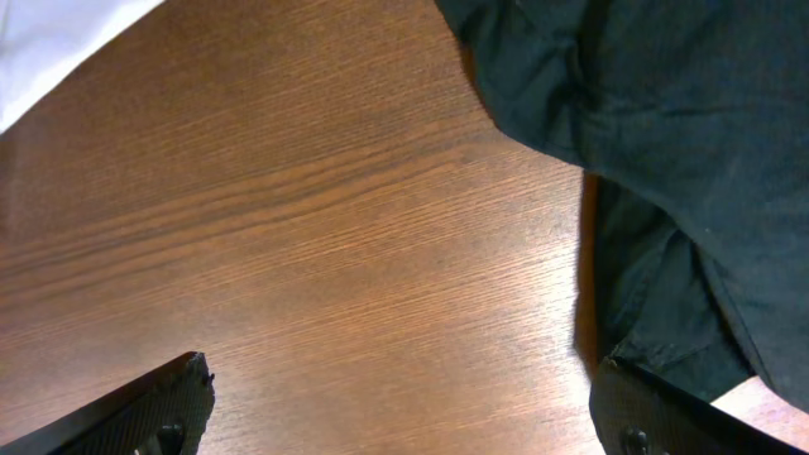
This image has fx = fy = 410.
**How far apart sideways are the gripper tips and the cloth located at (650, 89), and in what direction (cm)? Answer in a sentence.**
The left/right displacement of the cloth located at (650, 89) relative to the tool tip is 12.5 centimeters right.

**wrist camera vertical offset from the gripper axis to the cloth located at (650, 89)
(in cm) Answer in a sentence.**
Looking through the wrist camera, the vertical separation between the gripper's forward line and the cloth located at (650, 89) is 4.9 centimeters up.

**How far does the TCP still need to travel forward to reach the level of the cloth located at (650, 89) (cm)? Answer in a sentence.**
The fingertips would draw even with the cloth located at (650, 89) after a forward move of 14.5 centimeters.

